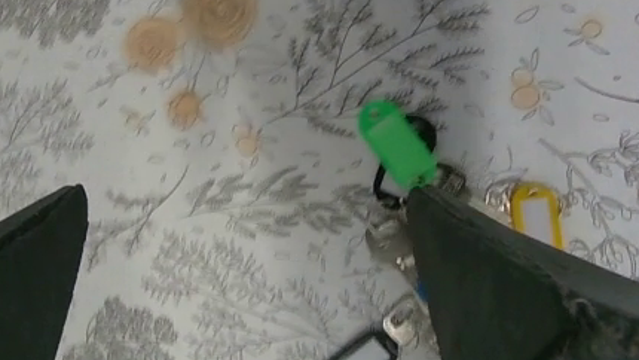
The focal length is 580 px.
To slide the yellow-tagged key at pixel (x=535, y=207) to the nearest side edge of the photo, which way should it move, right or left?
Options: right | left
right
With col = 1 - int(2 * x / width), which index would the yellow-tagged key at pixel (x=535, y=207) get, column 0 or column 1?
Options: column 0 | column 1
column 0
